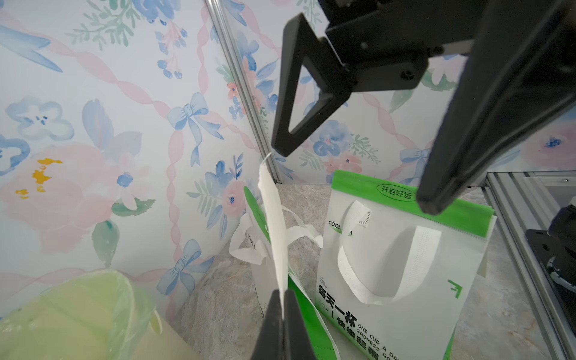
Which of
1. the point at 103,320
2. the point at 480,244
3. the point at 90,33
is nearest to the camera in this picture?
the point at 480,244

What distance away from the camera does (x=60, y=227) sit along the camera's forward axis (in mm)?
364

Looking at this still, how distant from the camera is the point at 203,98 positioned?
0.612m

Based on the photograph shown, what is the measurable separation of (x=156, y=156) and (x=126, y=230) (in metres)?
0.174

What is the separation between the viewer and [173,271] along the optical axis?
543mm

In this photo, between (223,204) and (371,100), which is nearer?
(371,100)

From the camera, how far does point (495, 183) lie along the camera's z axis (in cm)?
55.5

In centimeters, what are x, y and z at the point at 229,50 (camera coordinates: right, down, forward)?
(-17.8, -41.2, 66.7)

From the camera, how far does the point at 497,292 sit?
36.8 cm

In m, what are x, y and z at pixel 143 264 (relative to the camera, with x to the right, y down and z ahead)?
(-0.334, 0.181, 0.480)

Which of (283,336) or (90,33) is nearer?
(283,336)

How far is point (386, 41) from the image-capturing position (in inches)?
4.69

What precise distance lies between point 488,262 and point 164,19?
0.902 m

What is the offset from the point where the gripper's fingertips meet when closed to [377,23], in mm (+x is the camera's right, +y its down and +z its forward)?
(52, -135, 18)

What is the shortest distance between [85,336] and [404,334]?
0.451 metres

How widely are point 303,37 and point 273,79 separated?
0.628m

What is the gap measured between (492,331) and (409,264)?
24.7 centimetres

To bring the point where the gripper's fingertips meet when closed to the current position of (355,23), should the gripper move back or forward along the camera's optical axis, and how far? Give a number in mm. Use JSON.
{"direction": "forward", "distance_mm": 24}

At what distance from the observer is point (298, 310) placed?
0.260 ft

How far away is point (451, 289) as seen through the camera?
22.5 centimetres

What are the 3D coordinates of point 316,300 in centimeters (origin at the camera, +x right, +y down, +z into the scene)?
(6.5, 21.8, 40.1)

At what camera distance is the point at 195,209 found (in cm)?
59.8

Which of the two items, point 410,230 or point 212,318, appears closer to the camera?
point 410,230

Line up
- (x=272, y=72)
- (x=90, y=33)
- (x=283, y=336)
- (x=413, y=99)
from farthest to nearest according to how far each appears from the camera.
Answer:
(x=272, y=72) > (x=413, y=99) > (x=90, y=33) > (x=283, y=336)

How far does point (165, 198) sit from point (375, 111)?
25.10 inches

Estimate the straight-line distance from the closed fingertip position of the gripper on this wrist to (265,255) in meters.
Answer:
0.173

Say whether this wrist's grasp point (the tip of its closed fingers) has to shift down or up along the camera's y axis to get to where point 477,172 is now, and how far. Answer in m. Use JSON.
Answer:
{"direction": "up", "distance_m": 0.054}
